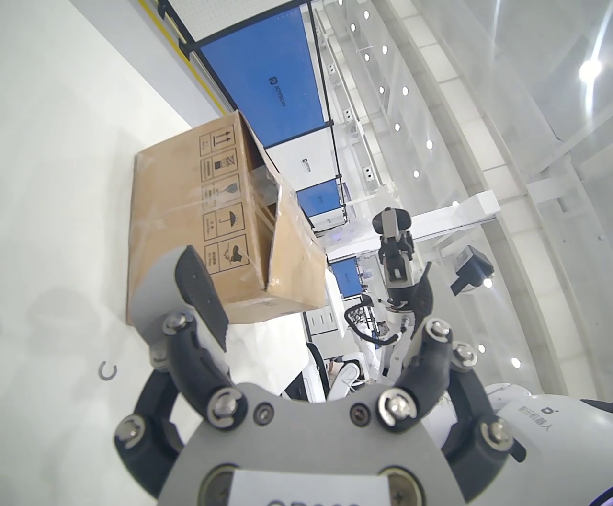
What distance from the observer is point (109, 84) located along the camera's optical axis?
0.289m

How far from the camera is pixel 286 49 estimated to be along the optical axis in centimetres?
203.1

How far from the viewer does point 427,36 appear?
4.980 m

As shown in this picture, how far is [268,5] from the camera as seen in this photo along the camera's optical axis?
1.669 meters

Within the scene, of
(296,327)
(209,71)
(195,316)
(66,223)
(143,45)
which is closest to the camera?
(195,316)

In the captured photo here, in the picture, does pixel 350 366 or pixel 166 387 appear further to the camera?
pixel 350 366

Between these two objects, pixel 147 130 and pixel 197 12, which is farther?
pixel 197 12

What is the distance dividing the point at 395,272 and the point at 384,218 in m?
0.084

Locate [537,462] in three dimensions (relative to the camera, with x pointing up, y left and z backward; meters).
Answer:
(-0.291, -0.310, -0.267)

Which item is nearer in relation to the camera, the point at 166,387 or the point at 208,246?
the point at 166,387

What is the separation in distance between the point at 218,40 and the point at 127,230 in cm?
242.3

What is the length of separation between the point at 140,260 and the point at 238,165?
157mm

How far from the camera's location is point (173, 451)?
65 millimetres

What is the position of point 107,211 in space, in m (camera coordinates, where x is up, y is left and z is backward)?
(0.047, 0.235, -0.251)

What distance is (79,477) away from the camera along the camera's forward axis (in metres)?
0.157

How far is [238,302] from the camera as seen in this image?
0.227 metres

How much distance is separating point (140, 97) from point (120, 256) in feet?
0.899

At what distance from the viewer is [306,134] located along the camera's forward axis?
3.146 metres

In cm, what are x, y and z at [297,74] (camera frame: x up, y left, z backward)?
(183.3, 15.8, -230.0)

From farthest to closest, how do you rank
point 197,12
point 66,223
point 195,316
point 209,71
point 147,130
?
point 209,71, point 197,12, point 147,130, point 66,223, point 195,316

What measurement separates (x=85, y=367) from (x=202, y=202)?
0.190m

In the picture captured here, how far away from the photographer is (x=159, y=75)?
4.772ft

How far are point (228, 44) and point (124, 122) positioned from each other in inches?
90.96
